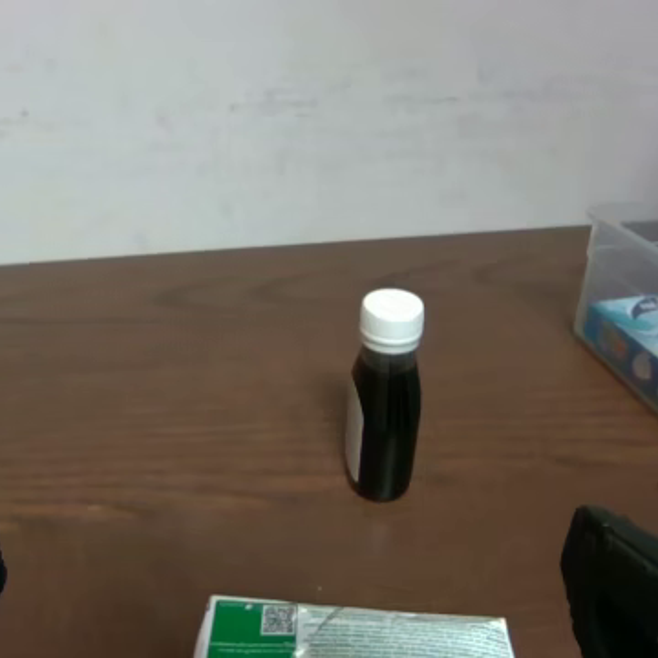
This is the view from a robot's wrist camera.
Find the true width of the bottle.
Around 34 millimeters, I'd say.
